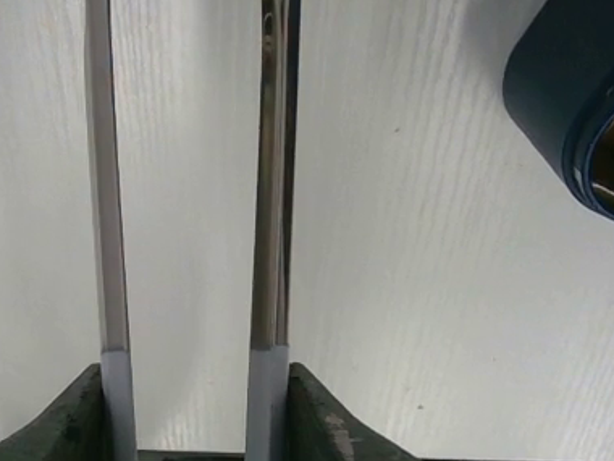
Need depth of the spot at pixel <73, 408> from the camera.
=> around 106 millimeters
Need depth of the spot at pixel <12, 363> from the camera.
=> around 280 millimeters
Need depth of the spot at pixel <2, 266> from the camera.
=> around 255 millimeters
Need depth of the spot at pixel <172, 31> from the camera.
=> around 216 millimeters
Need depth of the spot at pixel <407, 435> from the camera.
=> around 316 millimeters
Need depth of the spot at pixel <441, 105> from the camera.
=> around 237 millimeters
